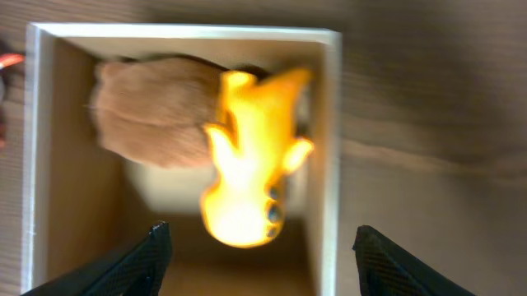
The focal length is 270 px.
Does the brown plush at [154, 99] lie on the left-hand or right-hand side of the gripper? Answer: Left
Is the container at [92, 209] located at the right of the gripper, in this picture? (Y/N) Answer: N
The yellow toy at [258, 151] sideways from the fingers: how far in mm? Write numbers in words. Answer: Left by two millimetres
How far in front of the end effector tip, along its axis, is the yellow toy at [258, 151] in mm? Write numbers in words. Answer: One hundred seven millimetres
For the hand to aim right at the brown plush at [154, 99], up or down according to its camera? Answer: Up
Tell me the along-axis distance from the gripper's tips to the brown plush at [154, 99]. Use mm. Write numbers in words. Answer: One hundred seventeen millimetres
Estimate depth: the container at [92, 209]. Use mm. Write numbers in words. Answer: Two hundred thirty-nine millimetres
